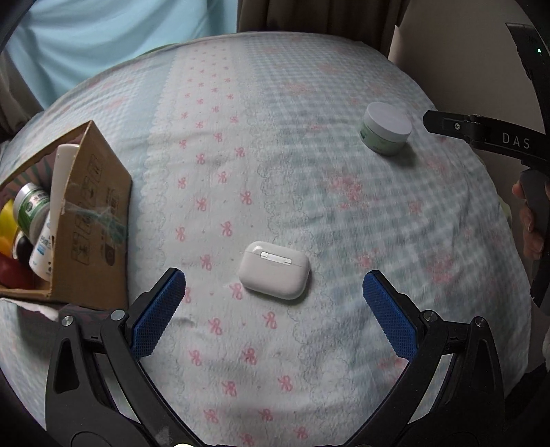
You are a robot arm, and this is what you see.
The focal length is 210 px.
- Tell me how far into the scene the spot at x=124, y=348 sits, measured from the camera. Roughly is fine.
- From the lens, the spot at x=124, y=348 is about 5 cm away.
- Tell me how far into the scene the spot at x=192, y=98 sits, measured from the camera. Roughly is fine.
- From the lens, the spot at x=192, y=98 is about 30 cm away.
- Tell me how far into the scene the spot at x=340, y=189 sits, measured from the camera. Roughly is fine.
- From the lens, the spot at x=340, y=189 is about 23 cm away.
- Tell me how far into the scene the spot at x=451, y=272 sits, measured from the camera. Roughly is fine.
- From the lens, the spot at x=451, y=272 is about 18 cm away.
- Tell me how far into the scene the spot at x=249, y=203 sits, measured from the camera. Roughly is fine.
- From the lens, the spot at x=249, y=203 is about 22 cm away.
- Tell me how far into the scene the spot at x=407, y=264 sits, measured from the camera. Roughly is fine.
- From the lens, the spot at x=407, y=264 is about 19 cm away.
